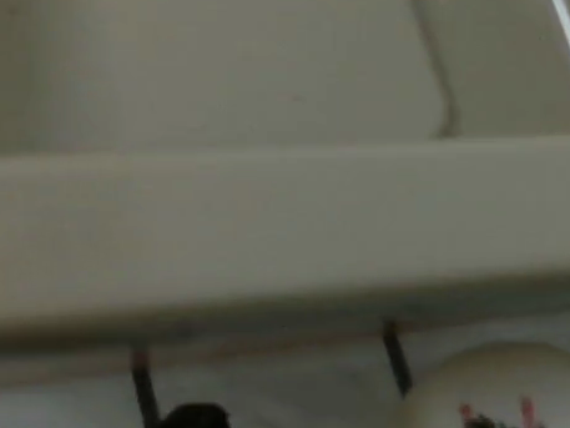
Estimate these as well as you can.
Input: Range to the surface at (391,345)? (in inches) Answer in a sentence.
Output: The surface at (391,345) sits 7.3 in from the camera.
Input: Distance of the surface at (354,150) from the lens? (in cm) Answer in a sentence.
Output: The surface at (354,150) lies at roughly 9.6 cm from the camera.
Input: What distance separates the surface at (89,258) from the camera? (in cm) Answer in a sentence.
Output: The range from the camera to the surface at (89,258) is 8.6 cm.
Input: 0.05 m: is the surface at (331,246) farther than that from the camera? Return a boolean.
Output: True
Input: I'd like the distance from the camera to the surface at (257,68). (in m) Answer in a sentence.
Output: From the lens, the surface at (257,68) is about 0.209 m away.
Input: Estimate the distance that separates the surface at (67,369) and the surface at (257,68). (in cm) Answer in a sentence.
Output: Measured point to point, the surface at (67,369) and the surface at (257,68) are 6.7 cm apart.
